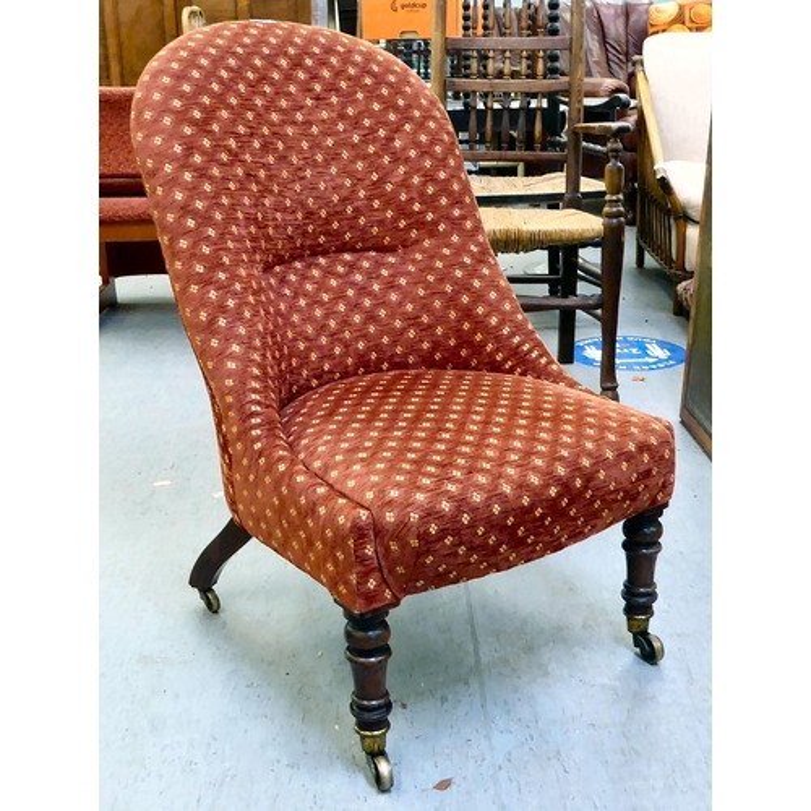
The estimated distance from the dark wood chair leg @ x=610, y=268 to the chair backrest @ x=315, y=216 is one hundred five centimetres.
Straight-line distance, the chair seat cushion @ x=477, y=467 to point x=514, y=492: six centimetres.
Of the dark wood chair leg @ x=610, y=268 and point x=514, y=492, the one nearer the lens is point x=514, y=492.
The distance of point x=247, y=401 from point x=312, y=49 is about fifty-nine centimetres.
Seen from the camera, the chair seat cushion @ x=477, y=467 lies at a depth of one hundred seventy-eight centimetres.
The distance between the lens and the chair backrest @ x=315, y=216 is two hundred eight centimetres.
